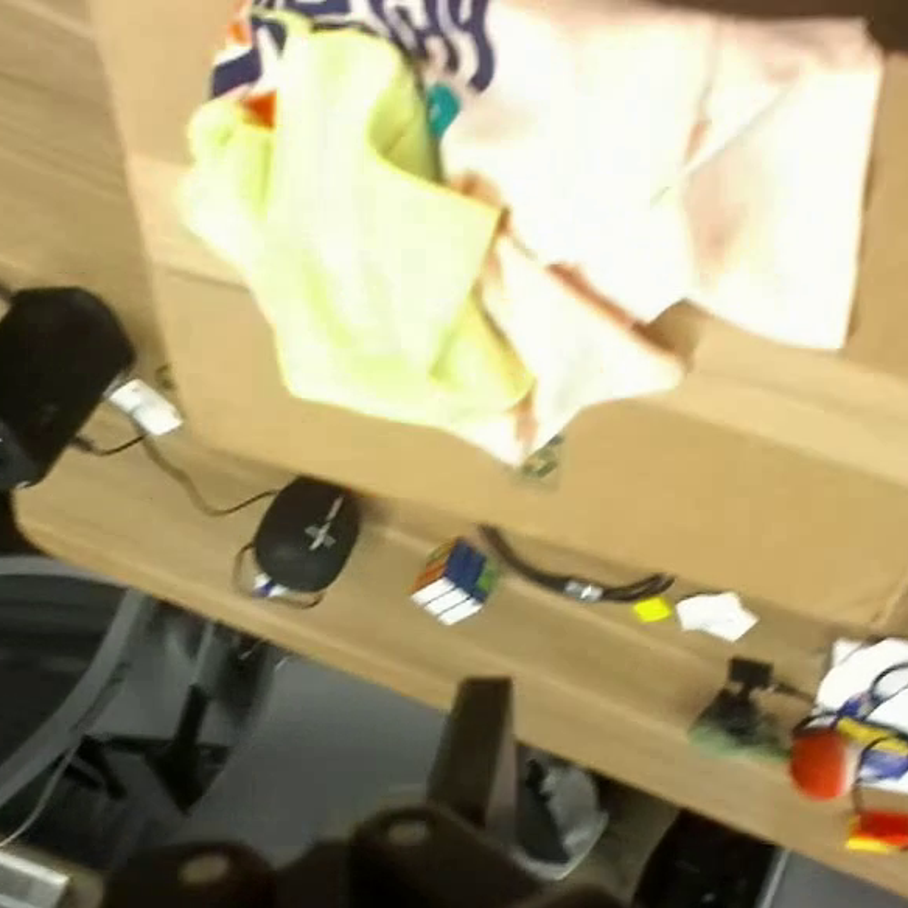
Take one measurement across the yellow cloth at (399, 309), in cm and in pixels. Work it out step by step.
Real span ~ 16.6 cm
Edges: (274, 107), (471, 425)
Span in the image = sqrt((471 - 274)**2 + (425 - 107)**2) = 374 px
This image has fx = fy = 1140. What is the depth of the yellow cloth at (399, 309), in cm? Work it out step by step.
Depth = focal length * real span / span in the image = 1140 * 16.6 / 374 = 50.6 cm
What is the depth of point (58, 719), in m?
1.849
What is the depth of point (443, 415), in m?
0.557
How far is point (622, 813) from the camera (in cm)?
224.9
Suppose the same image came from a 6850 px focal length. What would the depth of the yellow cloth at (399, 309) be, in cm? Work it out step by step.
Depth = focal length * real span / span in the image = 6850 * 16.6 / 374 = 304.0 cm
